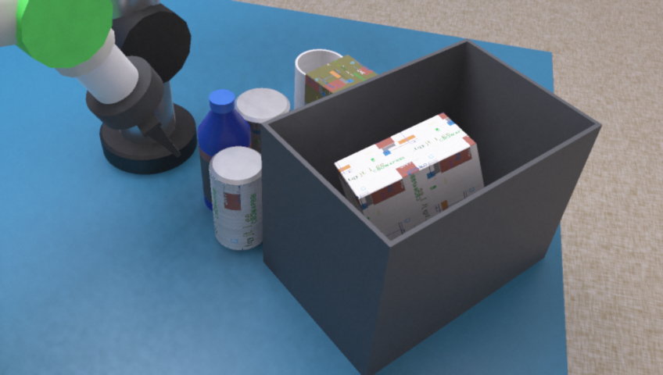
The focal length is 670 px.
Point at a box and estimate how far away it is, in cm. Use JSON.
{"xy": [412, 175], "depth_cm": 66.0}
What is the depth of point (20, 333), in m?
0.740
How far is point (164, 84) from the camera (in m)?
0.884
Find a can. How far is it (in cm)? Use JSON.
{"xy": [237, 198], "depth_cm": 77.4}
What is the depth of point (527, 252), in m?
0.810
